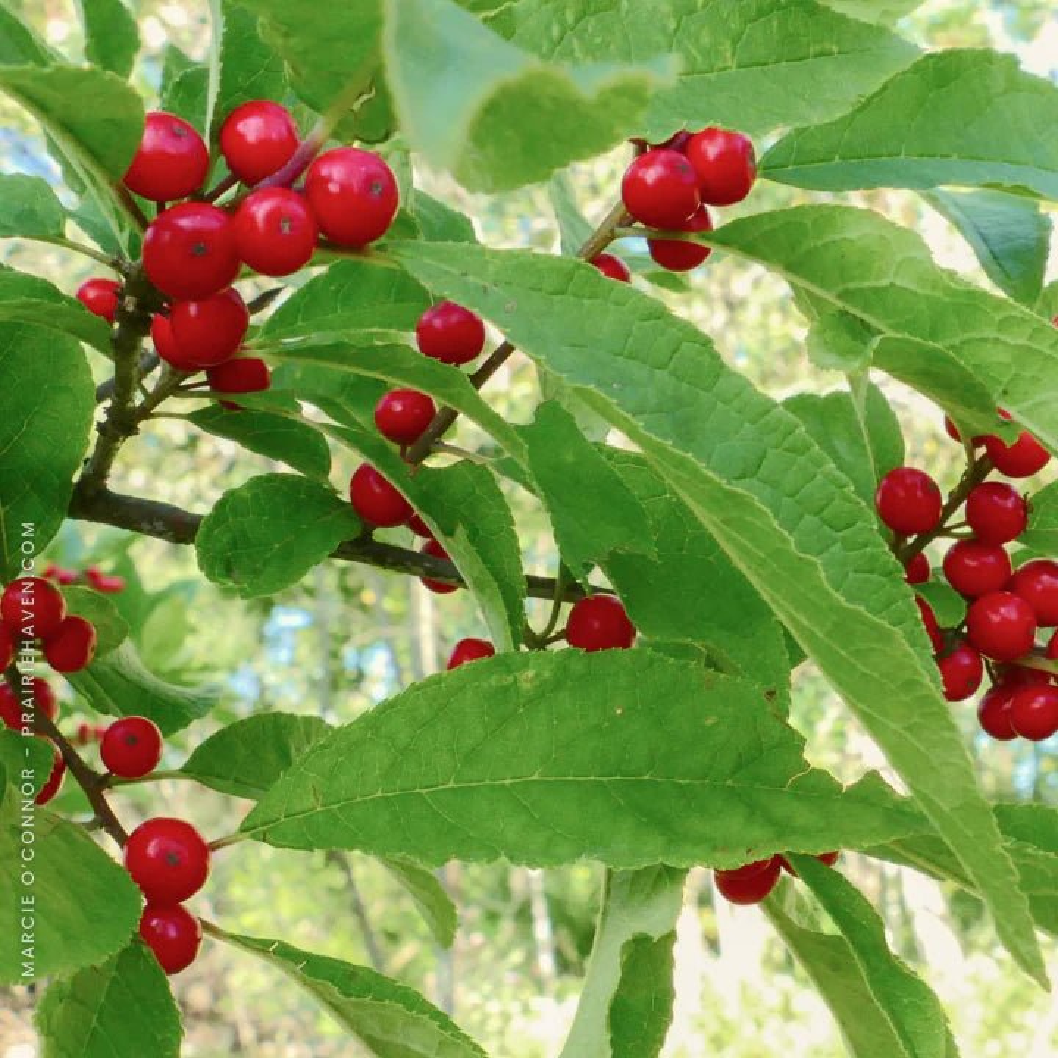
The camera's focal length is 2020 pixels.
(1) The glossy red fruit at (351, 196) — depth?
[A] 6.2 in
[B] 3.1 in
Solution: [A] 6.2 in
(2) What depth does the camera see the single red berry at (191, 252) at?
[A] 3.6 in
[B] 11.3 in
[C] 2.0 in
[D] 6.4 in
Solution: [D] 6.4 in
(3) What depth would a depth sensor at the camera report for the green leaf at (779, 484)?
[A] 6.1 in
[B] 11.2 in
[C] 1.8 in
[D] 3.4 in
Solution: [A] 6.1 in
(4) Work out how far pixel (682, 163) is from the camera's viewpoint.
[A] 4.4 in
[B] 7.5 in
[C] 12.6 in
[D] 21.1 in
Solution: [B] 7.5 in
(5) Which lies at a shorter distance from the camera: pixel (999, 343) or pixel (811, 534)?
[A] pixel (811, 534)
[B] pixel (999, 343)
Solution: [A] pixel (811, 534)
(6) is the camera less than 5 in away from pixel (864, 316)
[A] No
[B] Yes
Solution: [A] No
